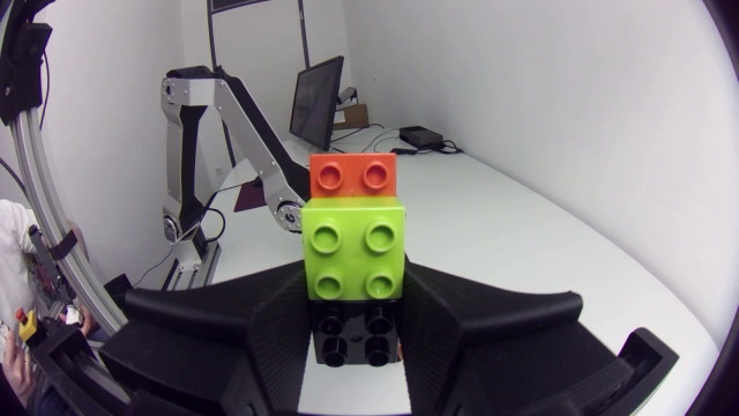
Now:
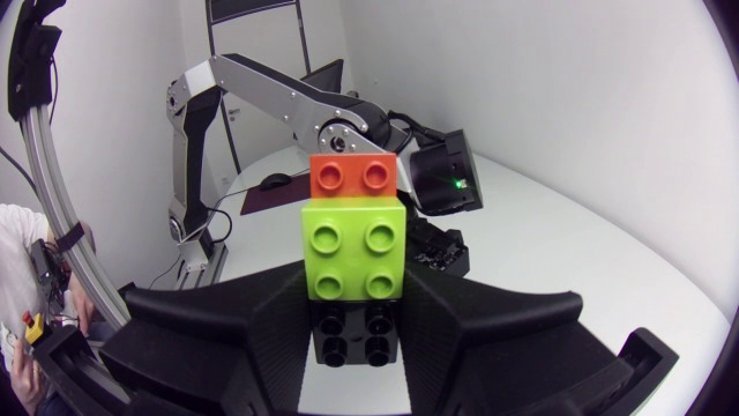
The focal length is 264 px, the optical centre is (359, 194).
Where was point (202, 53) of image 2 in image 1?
[201, 42]
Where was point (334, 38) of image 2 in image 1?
[335, 34]
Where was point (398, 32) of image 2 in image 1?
[400, 31]
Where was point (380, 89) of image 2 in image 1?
[378, 86]
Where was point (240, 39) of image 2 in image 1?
[241, 30]
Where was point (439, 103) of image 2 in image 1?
[437, 104]
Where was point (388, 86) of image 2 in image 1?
[386, 83]
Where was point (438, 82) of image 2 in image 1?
[437, 83]
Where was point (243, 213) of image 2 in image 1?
[236, 210]
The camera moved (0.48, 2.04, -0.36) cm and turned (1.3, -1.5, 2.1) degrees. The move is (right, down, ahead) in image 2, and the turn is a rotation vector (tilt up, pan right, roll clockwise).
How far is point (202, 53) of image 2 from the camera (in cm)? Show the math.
Same point in image 1: (201, 42)
Lens distortion: too large to triangulate
Depth ≈ 212.2 cm
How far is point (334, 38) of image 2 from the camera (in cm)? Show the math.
Same point in image 1: (335, 34)
Lens distortion: too large to triangulate
Depth ≈ 241.9 cm
